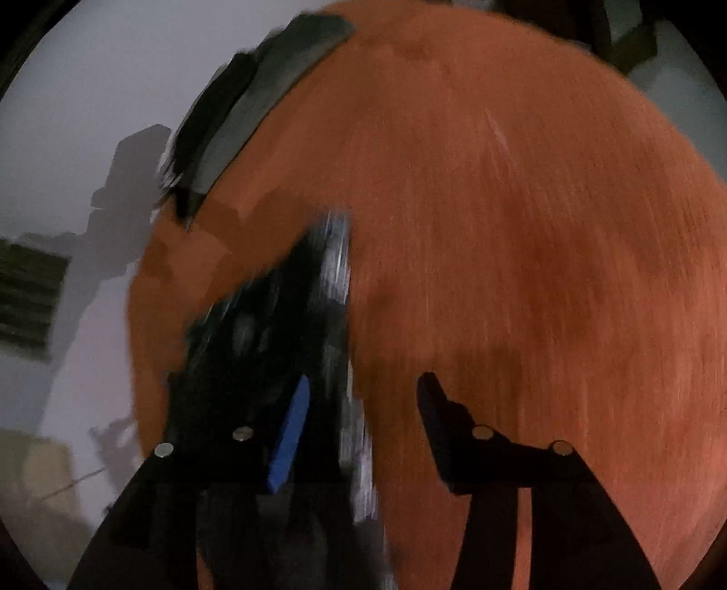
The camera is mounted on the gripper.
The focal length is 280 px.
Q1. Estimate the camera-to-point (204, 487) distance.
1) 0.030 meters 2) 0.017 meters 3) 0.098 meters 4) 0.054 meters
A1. 4

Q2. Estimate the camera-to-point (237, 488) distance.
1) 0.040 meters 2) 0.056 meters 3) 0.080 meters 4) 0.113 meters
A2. 2

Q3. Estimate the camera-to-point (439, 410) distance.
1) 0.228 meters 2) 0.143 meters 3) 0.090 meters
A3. 3

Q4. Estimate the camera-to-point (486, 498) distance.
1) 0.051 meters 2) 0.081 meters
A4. 1

